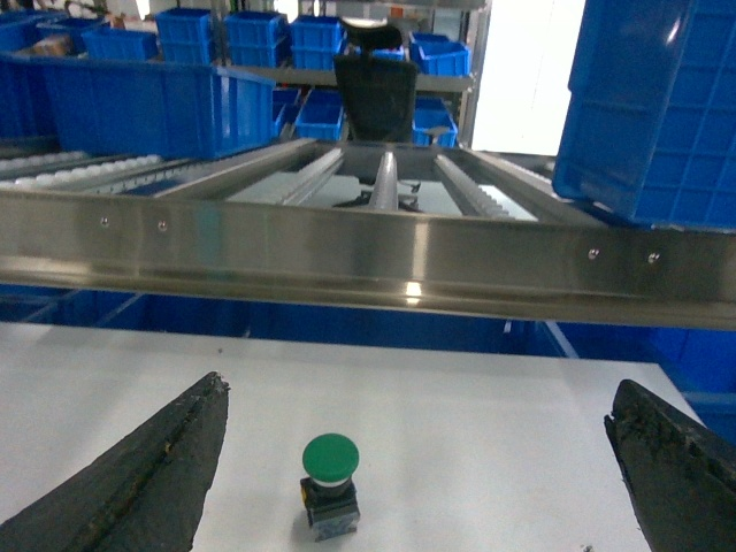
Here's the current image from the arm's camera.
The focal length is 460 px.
Prompt: Estimate depth: pixel [28, 414].
Response: About 42.6 cm

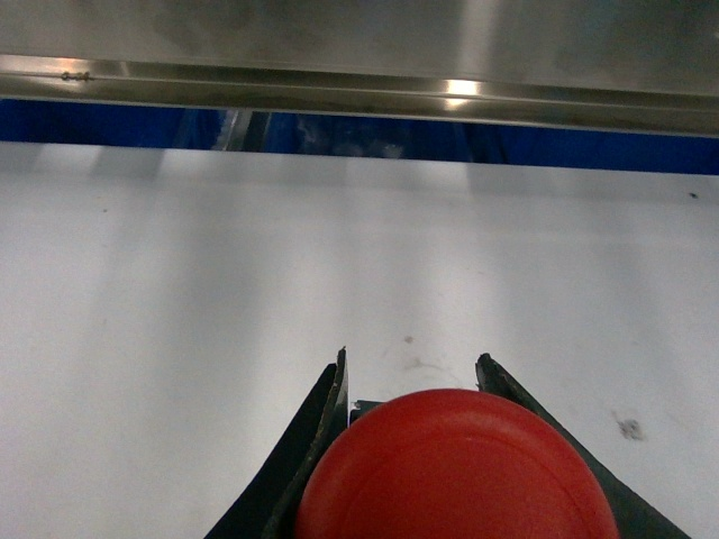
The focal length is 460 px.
Prompt: Estimate depth: the red button located at [455, 465].
Response: About 6.0 cm

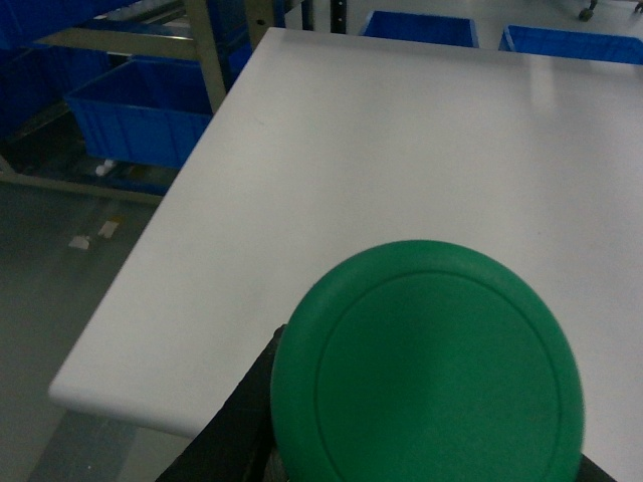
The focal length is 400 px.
Prompt: Estimate depth: the wide round green mushroom-cap button located at [426, 362].
Response: About 6.2 cm

